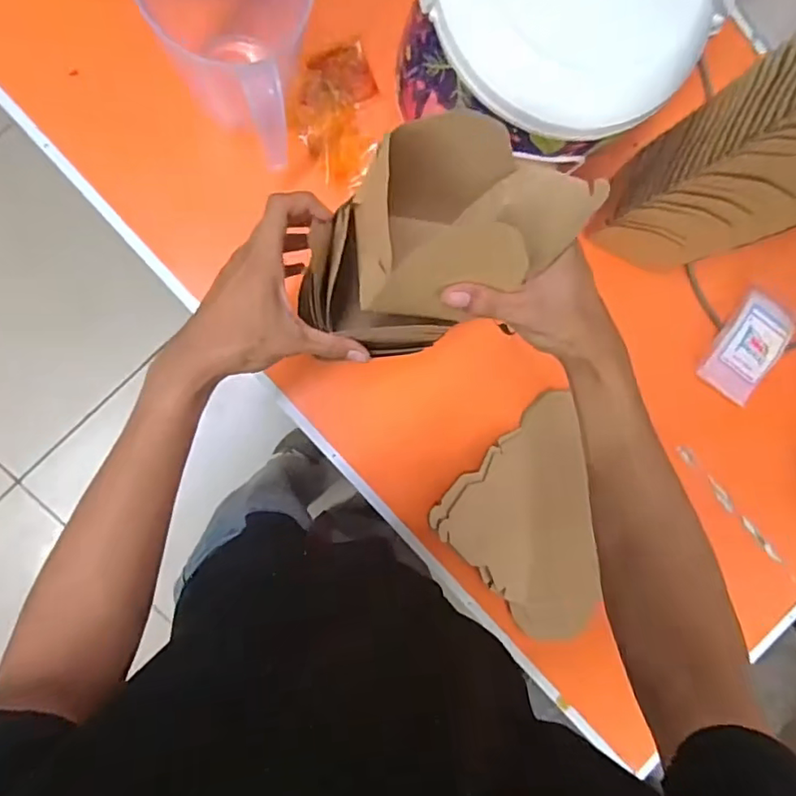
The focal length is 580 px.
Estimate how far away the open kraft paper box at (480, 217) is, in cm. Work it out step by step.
Edges: (353, 197), (606, 196)
Actual size ≈ 17.9 cm
Size in the image = √((606 - 353)² + (197 - 196)²) = 253 px
Depth = focal length × actual size / size in the image = 580 × 17.9 / 253 = 41.0 cm
